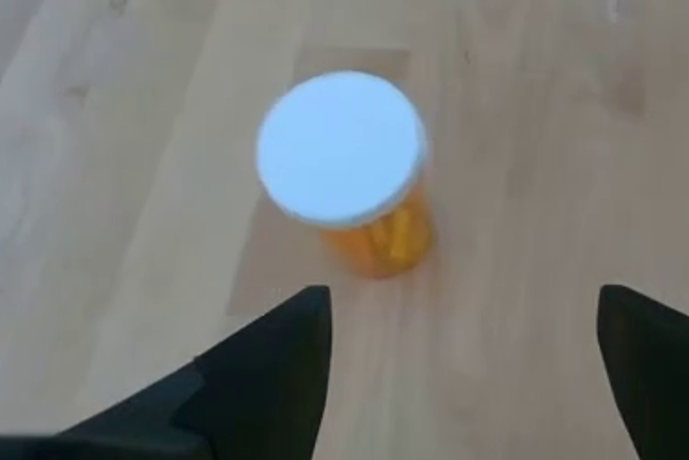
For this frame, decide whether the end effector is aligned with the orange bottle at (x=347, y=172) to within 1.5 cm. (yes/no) No
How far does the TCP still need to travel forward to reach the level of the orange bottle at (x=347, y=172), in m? Approximately 0.050 m
